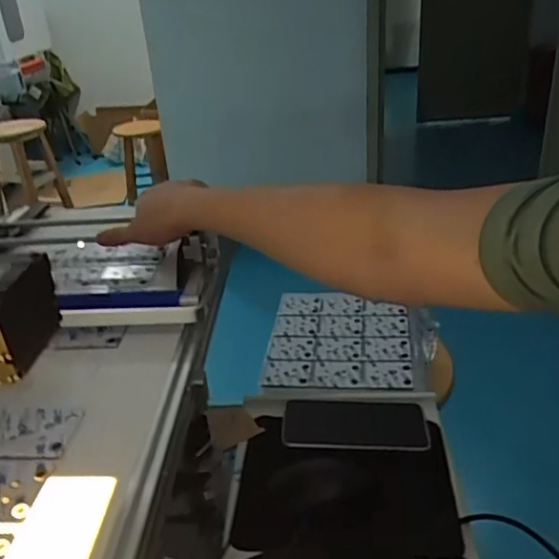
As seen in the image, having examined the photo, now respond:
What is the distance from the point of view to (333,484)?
56.9 cm

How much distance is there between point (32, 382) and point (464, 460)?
23.26 inches

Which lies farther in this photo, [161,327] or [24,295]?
[161,327]

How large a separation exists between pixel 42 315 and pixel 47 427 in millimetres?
94

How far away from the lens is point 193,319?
1.917 ft

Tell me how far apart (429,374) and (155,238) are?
0.413 m

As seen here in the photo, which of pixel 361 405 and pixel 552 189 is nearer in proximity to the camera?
pixel 552 189

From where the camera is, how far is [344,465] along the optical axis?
23.50 inches

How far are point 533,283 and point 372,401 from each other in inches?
15.38

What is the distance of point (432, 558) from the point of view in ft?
1.700

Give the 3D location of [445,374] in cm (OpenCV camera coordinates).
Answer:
(23.2, 13.2, 80.8)

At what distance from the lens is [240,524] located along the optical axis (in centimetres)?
54.6

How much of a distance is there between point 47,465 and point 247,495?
0.215m

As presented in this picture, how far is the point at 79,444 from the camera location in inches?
18.20

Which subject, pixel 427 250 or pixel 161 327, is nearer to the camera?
pixel 427 250

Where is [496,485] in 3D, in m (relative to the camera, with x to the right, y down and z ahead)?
(0.306, 0.290, 0.817)

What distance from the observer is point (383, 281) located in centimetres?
43.8

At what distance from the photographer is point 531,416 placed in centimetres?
81.0

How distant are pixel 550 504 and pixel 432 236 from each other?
23.19 inches

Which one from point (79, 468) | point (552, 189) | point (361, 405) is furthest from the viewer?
point (361, 405)

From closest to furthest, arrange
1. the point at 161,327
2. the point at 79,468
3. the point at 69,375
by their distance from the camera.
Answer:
1. the point at 79,468
2. the point at 69,375
3. the point at 161,327

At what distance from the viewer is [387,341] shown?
874 mm

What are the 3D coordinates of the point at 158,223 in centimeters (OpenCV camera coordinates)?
(-13.8, -6.4, 66.4)
